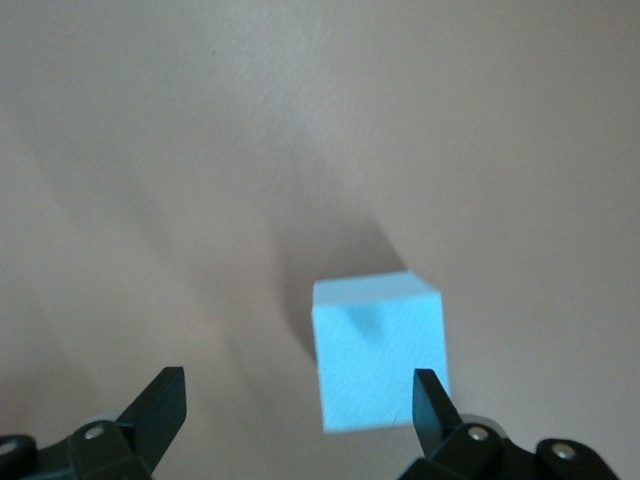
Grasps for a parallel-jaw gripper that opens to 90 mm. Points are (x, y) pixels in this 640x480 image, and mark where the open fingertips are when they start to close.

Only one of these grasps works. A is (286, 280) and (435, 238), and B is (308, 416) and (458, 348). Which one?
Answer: B

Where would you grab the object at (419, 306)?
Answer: [[297, 350], [450, 332]]

